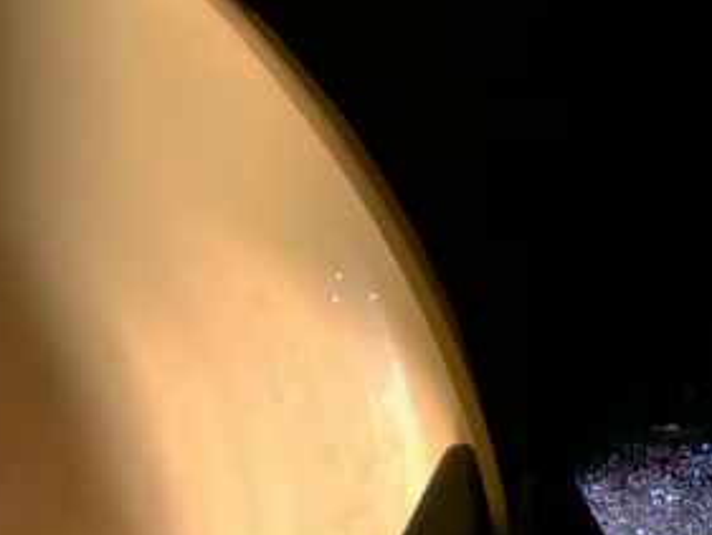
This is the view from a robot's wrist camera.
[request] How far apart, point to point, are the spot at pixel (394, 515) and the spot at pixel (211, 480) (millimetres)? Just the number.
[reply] 26
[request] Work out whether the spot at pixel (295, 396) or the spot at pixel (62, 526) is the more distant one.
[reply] spot at pixel (62, 526)
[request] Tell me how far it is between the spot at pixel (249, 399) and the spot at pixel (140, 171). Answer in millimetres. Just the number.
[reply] 32
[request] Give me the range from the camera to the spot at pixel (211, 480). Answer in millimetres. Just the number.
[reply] 116
